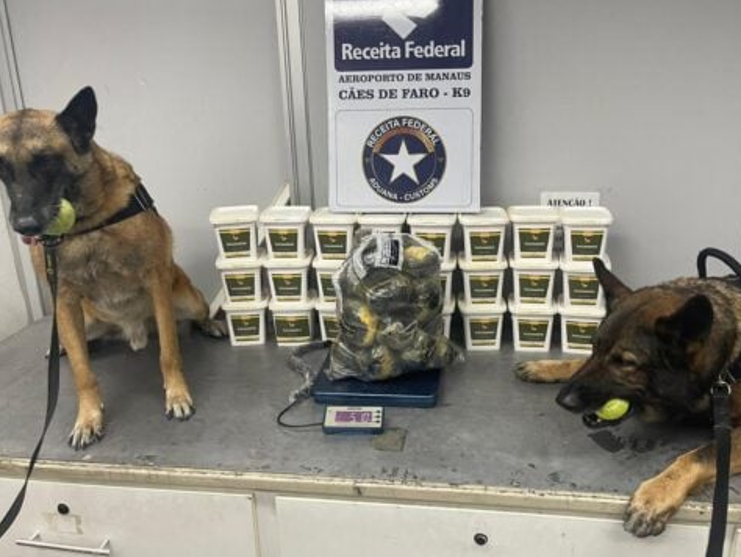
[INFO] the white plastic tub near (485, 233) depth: 196 cm
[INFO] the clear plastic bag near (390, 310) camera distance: 180 cm
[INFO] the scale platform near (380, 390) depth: 180 cm
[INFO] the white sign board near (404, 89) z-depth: 200 cm
